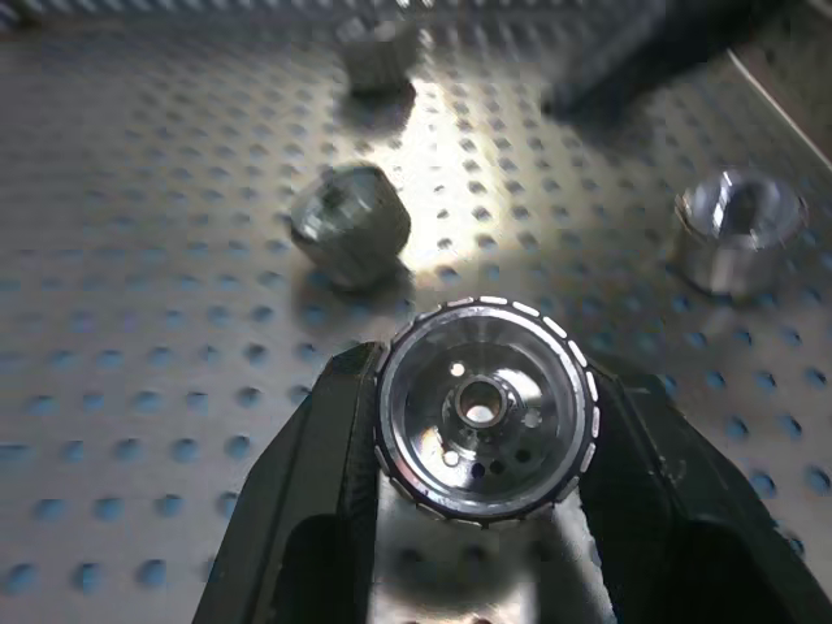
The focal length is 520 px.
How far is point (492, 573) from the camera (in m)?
0.114
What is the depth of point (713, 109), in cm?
23.5
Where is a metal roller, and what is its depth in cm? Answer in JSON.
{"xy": [489, 415], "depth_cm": 9.6}
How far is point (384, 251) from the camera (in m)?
0.166
